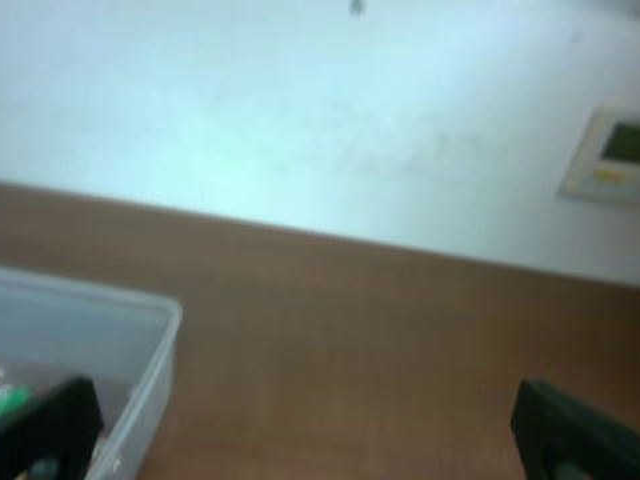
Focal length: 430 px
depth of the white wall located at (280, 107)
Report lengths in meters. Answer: 0.622 m
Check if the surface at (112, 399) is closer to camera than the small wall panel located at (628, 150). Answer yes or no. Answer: yes
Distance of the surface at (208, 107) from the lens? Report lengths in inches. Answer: 24.7 in
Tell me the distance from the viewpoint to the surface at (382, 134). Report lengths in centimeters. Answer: 63.3 cm
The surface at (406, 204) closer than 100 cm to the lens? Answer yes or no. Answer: yes
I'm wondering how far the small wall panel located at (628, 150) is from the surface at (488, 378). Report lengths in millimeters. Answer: 392 mm
